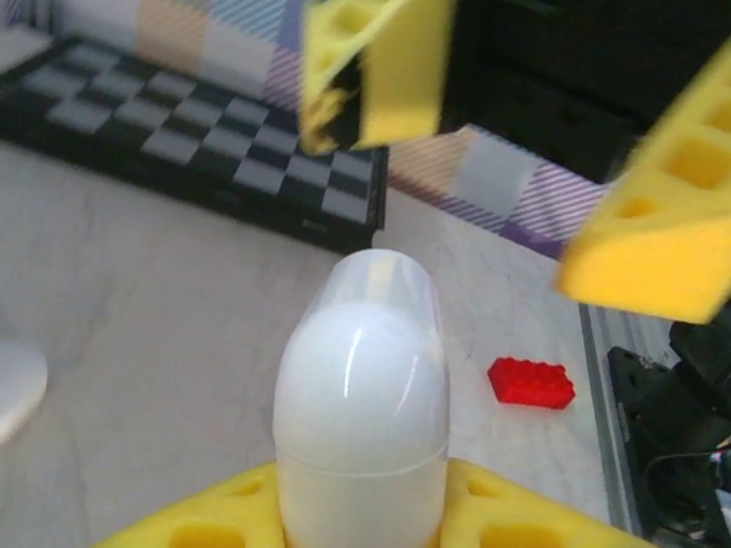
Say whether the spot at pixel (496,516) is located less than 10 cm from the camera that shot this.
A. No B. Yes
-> B.
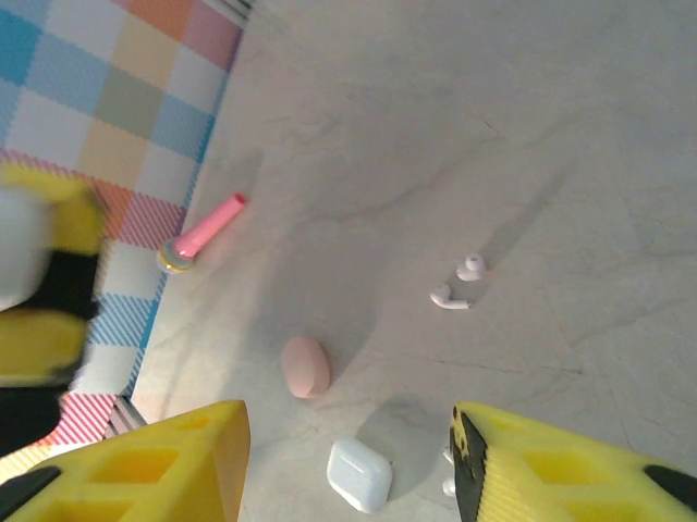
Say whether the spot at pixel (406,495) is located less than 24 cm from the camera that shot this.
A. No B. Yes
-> A.
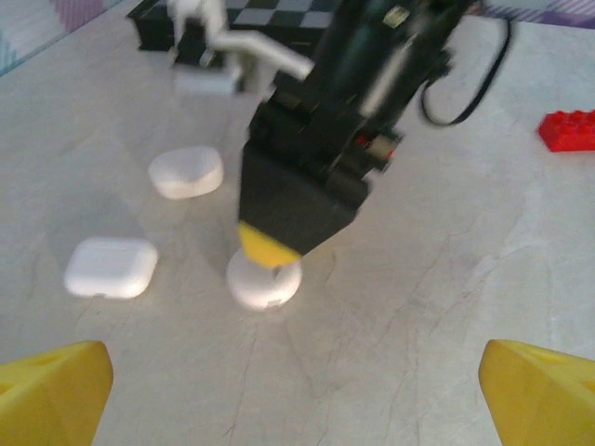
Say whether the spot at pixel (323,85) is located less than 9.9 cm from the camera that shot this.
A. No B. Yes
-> A.
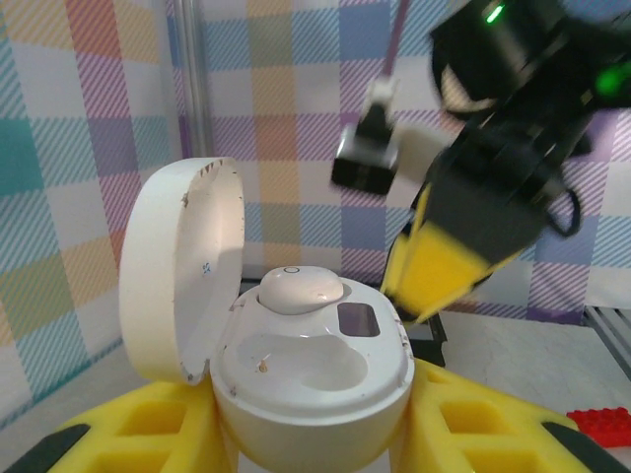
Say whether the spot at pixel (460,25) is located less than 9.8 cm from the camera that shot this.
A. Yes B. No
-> B.
